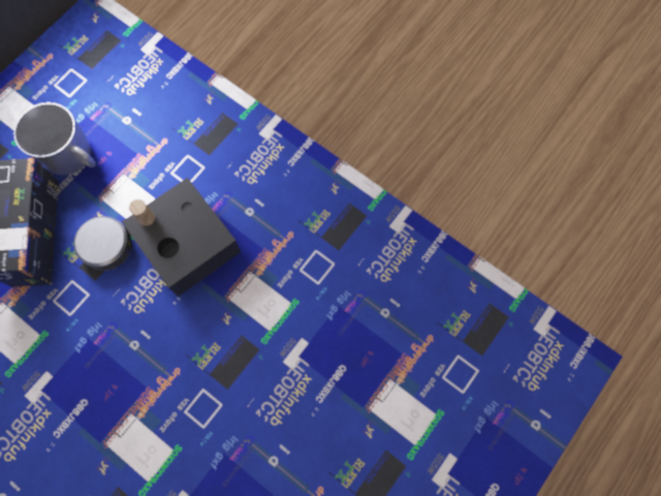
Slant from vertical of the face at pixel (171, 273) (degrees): 90
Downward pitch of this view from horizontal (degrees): 73
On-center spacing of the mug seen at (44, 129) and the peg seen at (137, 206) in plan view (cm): 22
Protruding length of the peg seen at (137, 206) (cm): 5
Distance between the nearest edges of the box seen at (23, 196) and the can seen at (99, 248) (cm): 4
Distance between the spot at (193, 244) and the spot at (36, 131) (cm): 35
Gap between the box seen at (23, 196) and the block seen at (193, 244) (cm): 13
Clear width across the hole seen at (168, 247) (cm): 3
